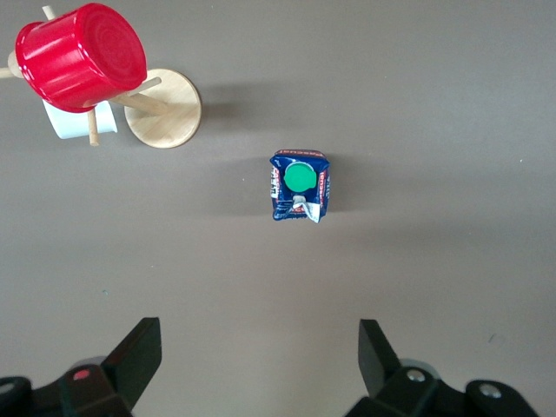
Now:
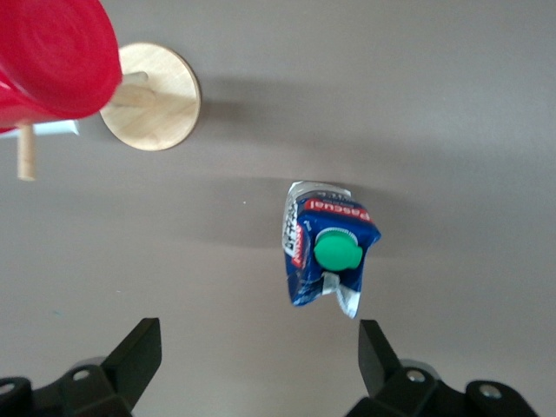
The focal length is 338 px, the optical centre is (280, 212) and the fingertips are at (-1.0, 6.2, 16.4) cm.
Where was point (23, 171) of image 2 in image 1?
[91, 139]
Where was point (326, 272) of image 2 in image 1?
[295, 195]
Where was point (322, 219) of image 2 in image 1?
[288, 157]
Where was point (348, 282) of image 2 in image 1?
[311, 199]
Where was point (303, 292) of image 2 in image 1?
[280, 209]
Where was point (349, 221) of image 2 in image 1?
[307, 157]
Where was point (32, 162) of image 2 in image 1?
[96, 134]
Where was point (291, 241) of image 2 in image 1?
[274, 187]
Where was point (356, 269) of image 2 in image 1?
[314, 188]
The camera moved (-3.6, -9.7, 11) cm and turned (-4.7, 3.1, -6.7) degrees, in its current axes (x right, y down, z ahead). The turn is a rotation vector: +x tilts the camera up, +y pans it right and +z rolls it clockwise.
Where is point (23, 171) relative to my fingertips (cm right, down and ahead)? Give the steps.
Same point in image 1: (91, 139)
Lens distortion: small
Without the rotation = (91, 139) rotated by (4.7, -3.1, 6.7) degrees = (73, 82)
Shift in y = 82 - 171 = -89 px
Pixels from centre = 82 - 212 = -130 px
Depth = (focal length * move down - pixels from centre * move ahead) / shift = (338 * (-9.7) - (-130) * 11) / (-89) = (-3278.6 - (-1430)) / (-89) = -1848.6 / (-89) = 20.8 cm
Right of the camera ~ -16.1 cm
Down from the camera ~ -2.5 cm
From the fingertips = (right, down, depth) - fingertips = (-16.1, -2.5, 20.8) - (-1.0, 6.2, 16.4) = (-15.1, -8.7, 4.4) cm
Between the fingers? no
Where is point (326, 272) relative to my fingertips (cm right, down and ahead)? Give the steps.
Same point in image 1: (295, 195)
Lens distortion: small
Without the rotation = (295, 195) rotated by (4.7, -3.1, 6.7) degrees = (280, 168)
Shift in y = 168 - 272 = -104 px
Pixels from centre = 168 - 212 = -44 px
Depth = (focal length * move down - pixels from centre * move ahead) / shift = (338 * (-9.7) - (-44) * 11) / (-104) = (-3278.6 - (-484)) / (-104) = -2794.6 / (-104) = 26.9 cm
Right of the camera = (x - centre x) * depth / focal length = (326 - 280) * 26.9 / 338 = 3.7 cm
Down from the camera = (y - centre y) * depth / focal length = (272 - 212) * 26.9 / 338 = 4.8 cm
From the fingertips = (right, down, depth) - fingertips = (3.7, 4.8, 26.9) - (-1.0, 6.2, 16.4) = (4.7, -1.4, 10.5) cm
Between the fingers? no
